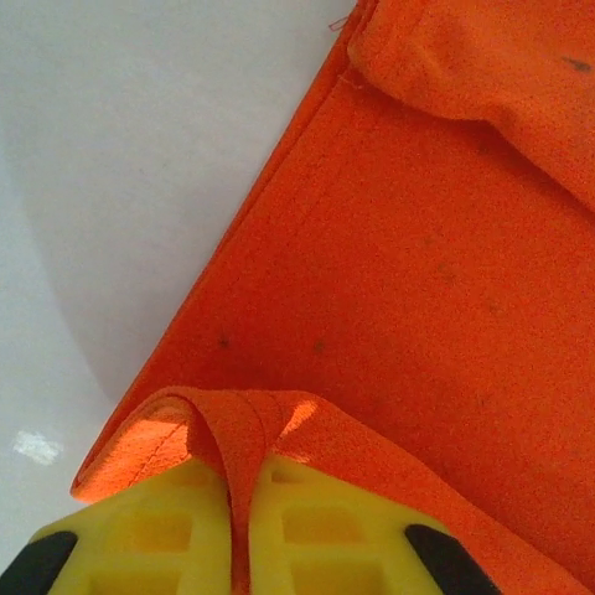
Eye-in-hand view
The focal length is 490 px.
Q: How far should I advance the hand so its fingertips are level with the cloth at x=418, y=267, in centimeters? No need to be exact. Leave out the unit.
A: 6
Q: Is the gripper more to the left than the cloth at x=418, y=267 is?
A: yep
